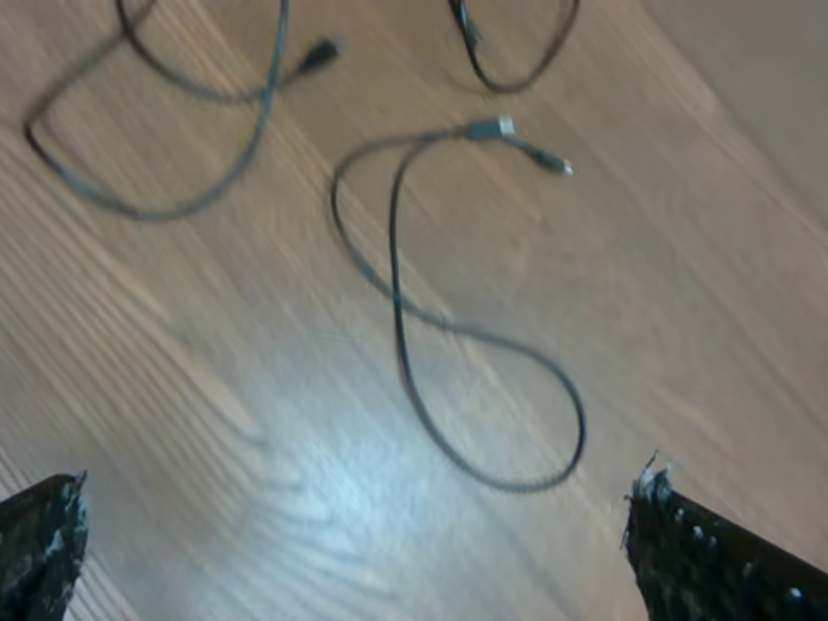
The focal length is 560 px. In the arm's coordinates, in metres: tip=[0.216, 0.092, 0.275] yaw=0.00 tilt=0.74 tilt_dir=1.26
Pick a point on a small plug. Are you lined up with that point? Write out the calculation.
Small plug: at (321, 54)
Spot straight below the gripper: (241, 465)
Error right in the image: about 0.042 m
Error up in the image: about 0.316 m
Image right, in the arm's axes = (cos(yaw), sin(yaw)) = (cos(0.00), sin(0.00)) = (1.000, 0.000)
Image up, in the arm's axes = (-sin(yaw), cos(yaw)) = (0.000, 1.000)
Move = error right * image right + error up * image up = 0.042 * (1.000, 0.000) + 0.316 * (0.000, 1.000) = (0.042, 0.316) m
Target = tip + move = (0.216, 0.092) + (0.042, 0.316) = (0.258, 0.408) m
Length of the move = sqrt(0.042^2 + 0.316^2) = 0.319 m
Lined up (within 0.02 m)? 0.319 >= 0.02, so no
